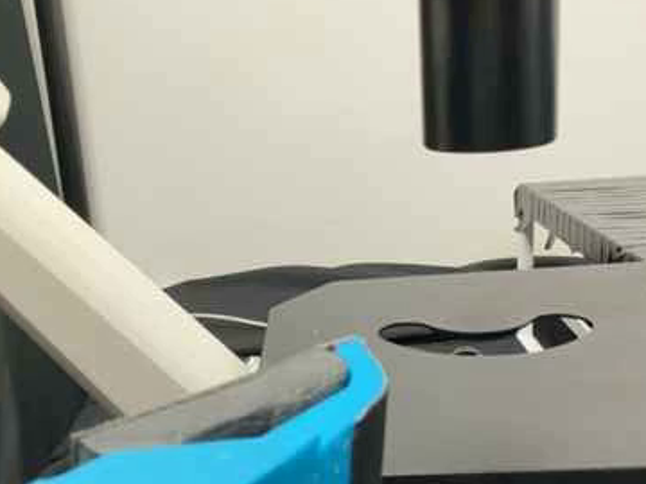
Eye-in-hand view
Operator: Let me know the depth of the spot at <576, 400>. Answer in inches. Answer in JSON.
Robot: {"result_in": 10.4}
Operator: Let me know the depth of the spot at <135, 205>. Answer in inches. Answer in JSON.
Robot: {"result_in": 49.0}
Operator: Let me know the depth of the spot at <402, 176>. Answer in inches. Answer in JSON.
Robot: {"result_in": 47.7}
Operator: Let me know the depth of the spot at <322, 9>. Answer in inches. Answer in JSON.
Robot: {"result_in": 45.8}
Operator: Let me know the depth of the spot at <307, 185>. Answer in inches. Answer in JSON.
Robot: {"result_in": 48.1}
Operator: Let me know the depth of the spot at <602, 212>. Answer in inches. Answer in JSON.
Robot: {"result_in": 27.6}
